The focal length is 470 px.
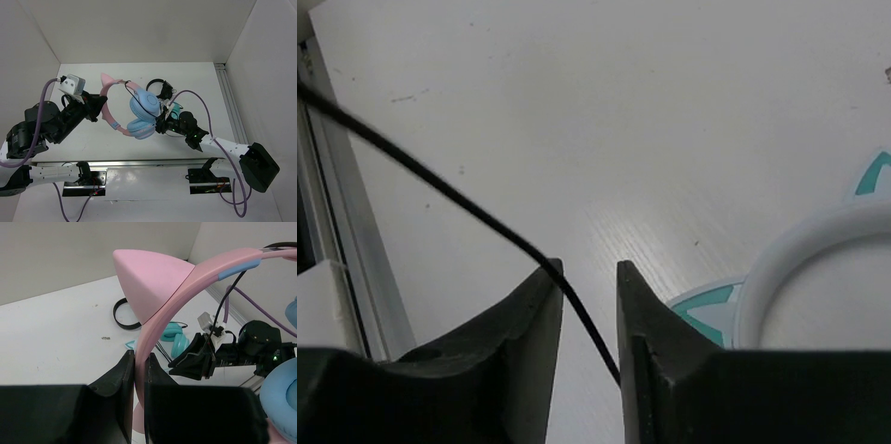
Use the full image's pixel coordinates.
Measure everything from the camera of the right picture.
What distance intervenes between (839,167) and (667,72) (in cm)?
15.6

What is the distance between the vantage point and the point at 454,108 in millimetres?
433

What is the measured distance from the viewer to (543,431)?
0.389 ft

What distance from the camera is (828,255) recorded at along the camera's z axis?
275mm

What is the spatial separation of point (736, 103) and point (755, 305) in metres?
0.167

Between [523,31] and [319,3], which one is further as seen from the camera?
[319,3]

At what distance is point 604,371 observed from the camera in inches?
11.17

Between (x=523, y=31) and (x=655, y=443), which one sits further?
(x=523, y=31)

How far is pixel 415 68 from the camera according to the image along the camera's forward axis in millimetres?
479

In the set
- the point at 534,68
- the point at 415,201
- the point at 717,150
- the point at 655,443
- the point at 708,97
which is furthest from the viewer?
the point at 534,68

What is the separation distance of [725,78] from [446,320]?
27.7 cm

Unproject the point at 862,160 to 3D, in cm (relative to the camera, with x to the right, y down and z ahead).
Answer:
(17.6, -4.0, 30.2)

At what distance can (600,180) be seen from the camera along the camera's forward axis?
0.351m

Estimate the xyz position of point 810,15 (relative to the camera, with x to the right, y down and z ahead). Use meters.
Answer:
(0.177, -0.168, 0.372)

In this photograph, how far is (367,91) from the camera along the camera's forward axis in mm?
482

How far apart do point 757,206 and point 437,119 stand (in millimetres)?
293

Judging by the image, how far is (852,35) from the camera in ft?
1.153

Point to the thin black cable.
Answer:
(428, 181)
